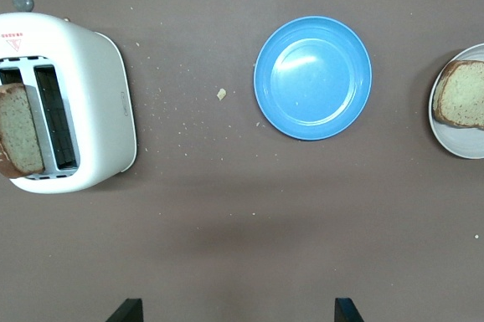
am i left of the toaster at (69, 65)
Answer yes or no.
No.
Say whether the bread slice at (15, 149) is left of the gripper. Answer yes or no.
Yes.
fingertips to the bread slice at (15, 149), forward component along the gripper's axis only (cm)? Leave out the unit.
21.0
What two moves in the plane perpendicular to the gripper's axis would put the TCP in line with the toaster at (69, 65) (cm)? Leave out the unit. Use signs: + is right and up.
[-22.3, 18.4]
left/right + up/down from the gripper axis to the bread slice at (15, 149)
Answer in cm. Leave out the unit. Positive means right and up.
[-27.0, 8.2]
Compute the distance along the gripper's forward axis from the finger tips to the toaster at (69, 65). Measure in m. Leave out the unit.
0.243
